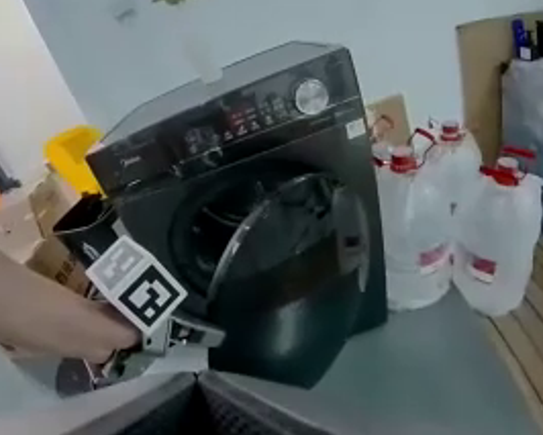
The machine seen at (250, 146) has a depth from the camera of six hundred seven millimetres.
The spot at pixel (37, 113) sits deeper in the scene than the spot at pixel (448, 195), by five hundred ten millimetres.
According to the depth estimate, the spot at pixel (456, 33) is one thousand two hundred thirty-eight millimetres from the camera.
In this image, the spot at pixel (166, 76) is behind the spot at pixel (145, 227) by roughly four hundred eighty-three millimetres.
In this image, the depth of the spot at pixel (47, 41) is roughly nine hundred eighty-nine millimetres.
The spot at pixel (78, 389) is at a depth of nine hundred ninety-nine millimetres.
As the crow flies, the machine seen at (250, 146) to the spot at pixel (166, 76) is eight hundred eighteen millimetres.
